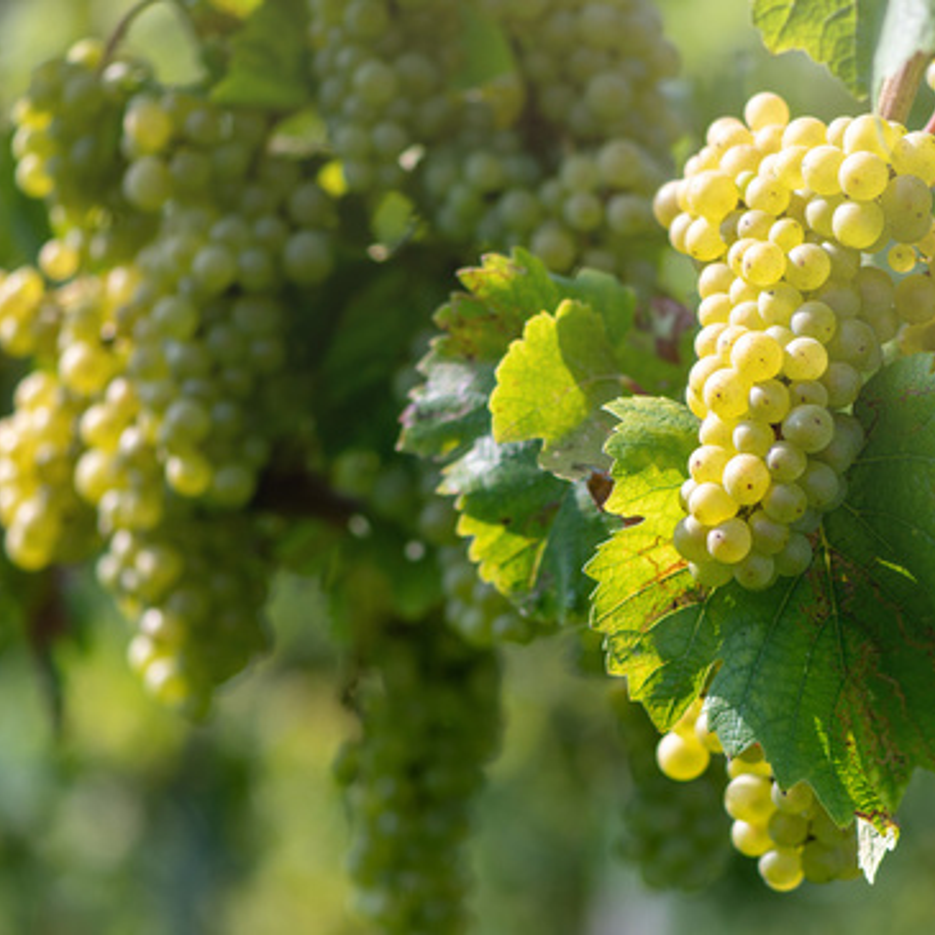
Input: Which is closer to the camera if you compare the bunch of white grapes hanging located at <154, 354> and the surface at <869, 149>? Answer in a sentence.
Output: Depth-wise, of the bunch of white grapes hanging located at <154, 354> and the surface at <869, 149>, the nearer is the surface at <869, 149>.
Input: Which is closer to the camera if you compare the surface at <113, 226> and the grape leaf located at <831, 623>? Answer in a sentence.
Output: Depth-wise, of the surface at <113, 226> and the grape leaf located at <831, 623>, the nearer is the grape leaf located at <831, 623>.
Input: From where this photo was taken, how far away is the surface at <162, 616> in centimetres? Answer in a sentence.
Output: From where the picture was taken, the surface at <162, 616> is about 85.6 cm away.
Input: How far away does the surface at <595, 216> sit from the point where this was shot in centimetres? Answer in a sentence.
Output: The range from the camera to the surface at <595, 216> is 79.2 cm.
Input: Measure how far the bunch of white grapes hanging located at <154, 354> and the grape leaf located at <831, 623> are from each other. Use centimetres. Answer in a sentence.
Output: As the crow flies, the bunch of white grapes hanging located at <154, 354> to the grape leaf located at <831, 623> is 30.0 cm.
